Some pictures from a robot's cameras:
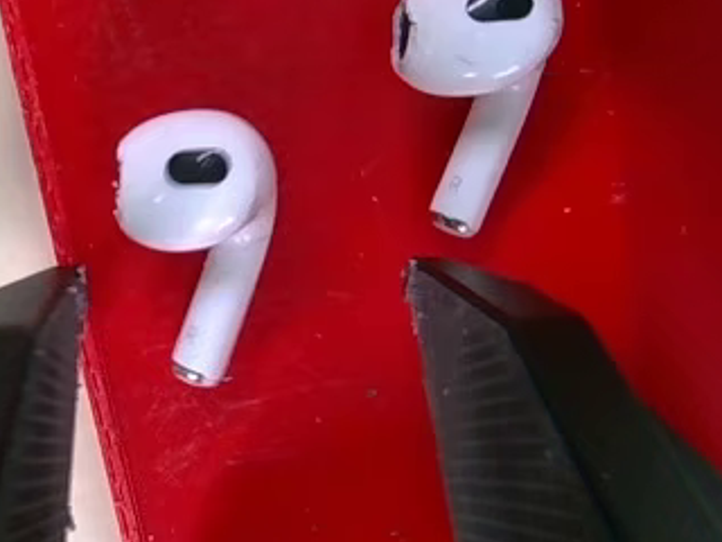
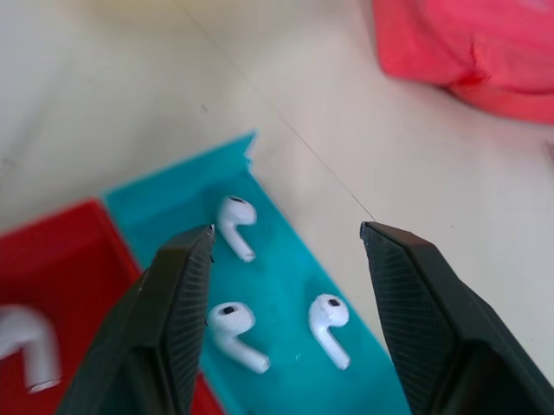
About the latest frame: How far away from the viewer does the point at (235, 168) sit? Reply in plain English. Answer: The range from the camera to the point at (235, 168) is 20.9 cm.
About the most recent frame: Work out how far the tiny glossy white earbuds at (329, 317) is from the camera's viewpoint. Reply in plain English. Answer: The tiny glossy white earbuds at (329, 317) lies at roughly 17.0 cm from the camera.
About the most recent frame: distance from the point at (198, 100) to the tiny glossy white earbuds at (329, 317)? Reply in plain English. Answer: The distance separating the point at (198, 100) and the tiny glossy white earbuds at (329, 317) is roughly 16.9 cm.
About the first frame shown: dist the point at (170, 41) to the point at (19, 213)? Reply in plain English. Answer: A straight line from the point at (170, 41) to the point at (19, 213) would be 3.0 cm long.
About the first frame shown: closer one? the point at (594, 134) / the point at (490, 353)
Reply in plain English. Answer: Between the point at (594, 134) and the point at (490, 353), the lens is nearest to the point at (490, 353).
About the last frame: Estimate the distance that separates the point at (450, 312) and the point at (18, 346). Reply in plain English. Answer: The actual distance between the point at (450, 312) and the point at (18, 346) is close to 16.3 cm.
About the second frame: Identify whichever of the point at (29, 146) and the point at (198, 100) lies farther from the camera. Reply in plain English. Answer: Between the point at (29, 146) and the point at (198, 100), the greater distance from the camera belongs to the point at (198, 100).
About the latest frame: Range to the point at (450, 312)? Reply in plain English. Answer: From where the picture was taken, the point at (450, 312) is about 6.1 cm away.
